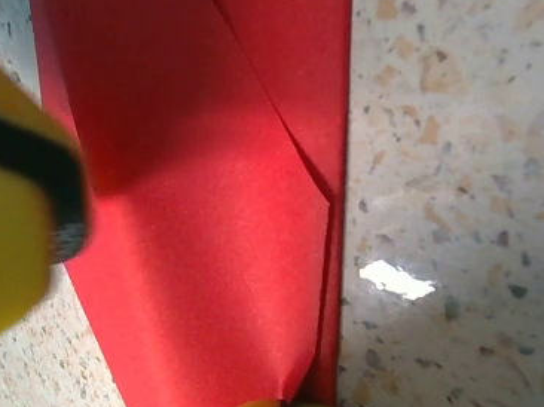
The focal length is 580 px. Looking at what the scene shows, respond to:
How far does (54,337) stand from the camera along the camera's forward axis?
0.562ft

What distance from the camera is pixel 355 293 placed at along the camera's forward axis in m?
0.079

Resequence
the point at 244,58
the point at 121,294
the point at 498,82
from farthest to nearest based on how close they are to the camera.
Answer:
1. the point at 121,294
2. the point at 244,58
3. the point at 498,82

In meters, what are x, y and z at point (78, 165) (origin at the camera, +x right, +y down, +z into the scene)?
(-0.026, -0.005, 0.077)

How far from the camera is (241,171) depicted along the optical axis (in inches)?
3.49

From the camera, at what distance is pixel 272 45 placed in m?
0.079

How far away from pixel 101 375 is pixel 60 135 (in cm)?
9.1

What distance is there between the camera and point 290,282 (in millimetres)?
86

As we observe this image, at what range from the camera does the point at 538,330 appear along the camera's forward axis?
6.1 centimetres

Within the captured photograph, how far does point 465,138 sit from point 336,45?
20 mm

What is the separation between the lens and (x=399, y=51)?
66 millimetres

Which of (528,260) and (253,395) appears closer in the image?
(528,260)

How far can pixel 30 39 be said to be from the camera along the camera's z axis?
0.138 meters

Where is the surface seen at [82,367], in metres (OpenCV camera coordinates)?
(-0.052, 0.045, 0.159)

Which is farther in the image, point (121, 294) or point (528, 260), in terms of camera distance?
point (121, 294)

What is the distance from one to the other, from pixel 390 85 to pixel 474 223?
1.9 centimetres

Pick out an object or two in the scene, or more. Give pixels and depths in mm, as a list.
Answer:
- folded red paper [199, 152]: 96 mm

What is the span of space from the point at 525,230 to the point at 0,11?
0.456ft
